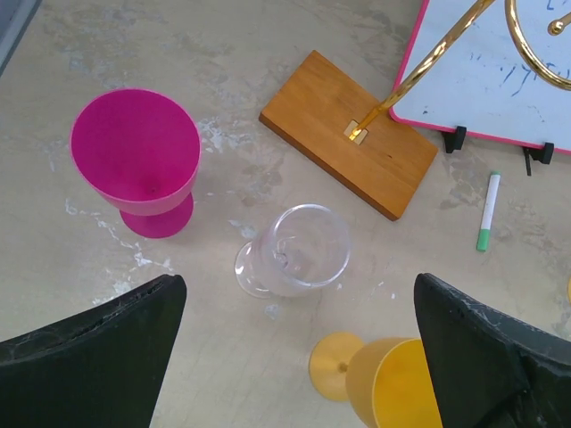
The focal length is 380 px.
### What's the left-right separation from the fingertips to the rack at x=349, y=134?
Should be 4.7cm right.

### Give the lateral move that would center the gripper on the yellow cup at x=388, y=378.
Best guess: 7.2cm right.

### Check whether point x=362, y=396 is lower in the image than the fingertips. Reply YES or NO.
YES.

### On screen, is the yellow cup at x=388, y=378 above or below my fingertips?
The yellow cup at x=388, y=378 appears below the fingertips in the 2D image.

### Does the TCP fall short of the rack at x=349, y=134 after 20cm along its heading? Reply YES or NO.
YES

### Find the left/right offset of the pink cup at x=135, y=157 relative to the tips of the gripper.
14.5cm left, more or less.

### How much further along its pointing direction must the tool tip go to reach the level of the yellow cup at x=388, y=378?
Approximately 4.5cm.

